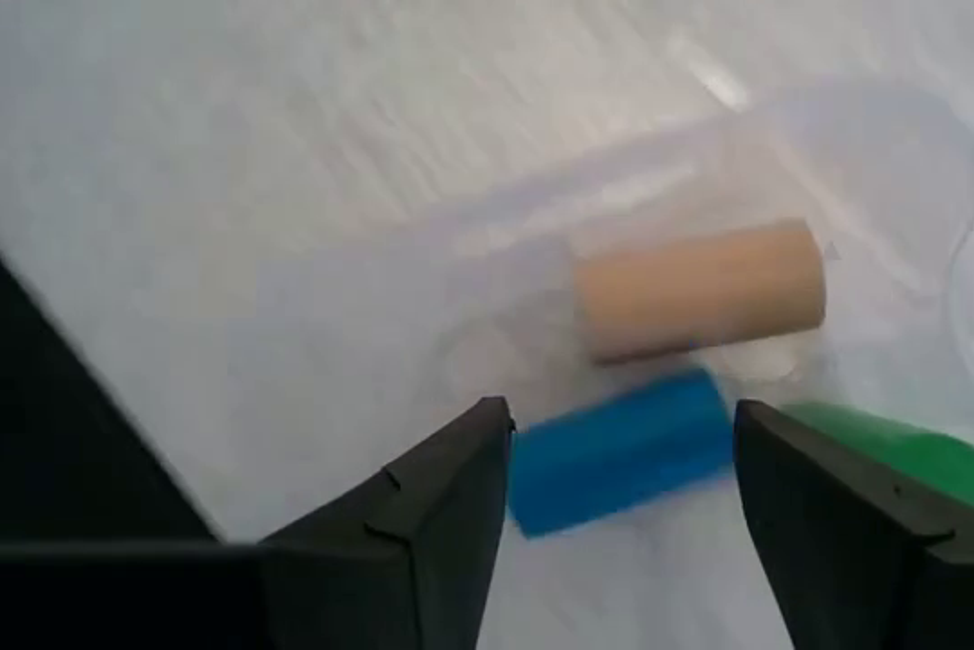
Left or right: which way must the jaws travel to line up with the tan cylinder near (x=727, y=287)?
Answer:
right
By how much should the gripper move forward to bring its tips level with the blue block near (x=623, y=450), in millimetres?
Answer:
~27 millimetres
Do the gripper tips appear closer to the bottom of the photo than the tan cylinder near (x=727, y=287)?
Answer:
yes
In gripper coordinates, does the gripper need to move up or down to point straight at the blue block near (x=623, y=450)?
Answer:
down
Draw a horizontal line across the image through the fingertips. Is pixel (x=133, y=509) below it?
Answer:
yes
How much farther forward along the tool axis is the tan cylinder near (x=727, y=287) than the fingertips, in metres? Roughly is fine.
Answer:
~0.04 metres
